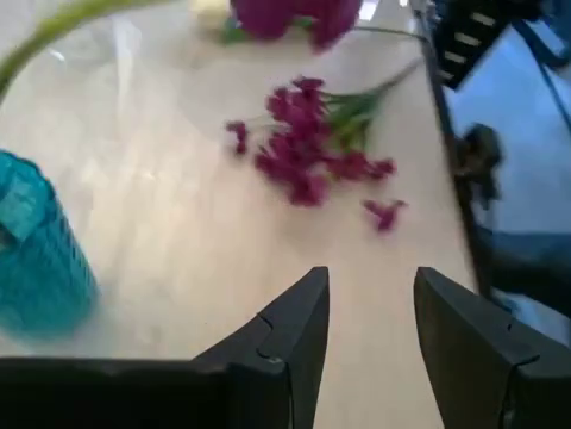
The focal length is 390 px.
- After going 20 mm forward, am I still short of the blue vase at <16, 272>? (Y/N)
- Y
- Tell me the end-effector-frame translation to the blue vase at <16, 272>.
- Left: 140 mm, down: 21 mm, forward: 46 mm
